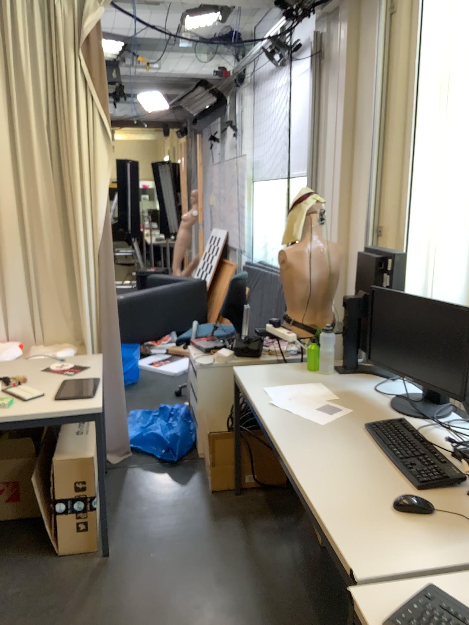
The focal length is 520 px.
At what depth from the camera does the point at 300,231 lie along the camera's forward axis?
2900mm

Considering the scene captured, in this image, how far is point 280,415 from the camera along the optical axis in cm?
214

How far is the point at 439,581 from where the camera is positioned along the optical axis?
1.23 m

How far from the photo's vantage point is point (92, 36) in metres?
2.83

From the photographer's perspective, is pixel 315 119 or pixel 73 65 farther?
pixel 315 119

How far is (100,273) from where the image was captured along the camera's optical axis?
304cm

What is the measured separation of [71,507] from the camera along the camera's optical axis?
2.39 metres

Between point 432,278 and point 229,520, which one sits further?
point 432,278

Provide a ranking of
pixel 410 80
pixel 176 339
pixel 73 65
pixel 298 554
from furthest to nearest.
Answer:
pixel 176 339 → pixel 73 65 → pixel 410 80 → pixel 298 554

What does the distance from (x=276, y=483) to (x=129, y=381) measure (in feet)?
6.21

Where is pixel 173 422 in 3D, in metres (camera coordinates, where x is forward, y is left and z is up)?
(3.44, 0.39, -0.77)

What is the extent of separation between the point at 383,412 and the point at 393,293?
53 centimetres

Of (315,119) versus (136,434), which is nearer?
(136,434)

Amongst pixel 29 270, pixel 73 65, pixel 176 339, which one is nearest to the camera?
pixel 73 65

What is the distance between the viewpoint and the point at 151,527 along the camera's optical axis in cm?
259

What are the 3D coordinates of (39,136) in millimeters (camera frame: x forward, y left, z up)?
(2955, 1096, 952)

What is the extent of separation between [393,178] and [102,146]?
1.60 metres

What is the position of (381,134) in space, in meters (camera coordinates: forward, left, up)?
(2.90, -0.82, 0.95)

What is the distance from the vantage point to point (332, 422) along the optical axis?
2082 millimetres

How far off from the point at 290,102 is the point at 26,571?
3.95 m

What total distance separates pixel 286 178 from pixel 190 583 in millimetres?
3560

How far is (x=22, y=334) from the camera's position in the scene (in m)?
3.26

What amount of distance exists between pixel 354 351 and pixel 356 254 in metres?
0.72
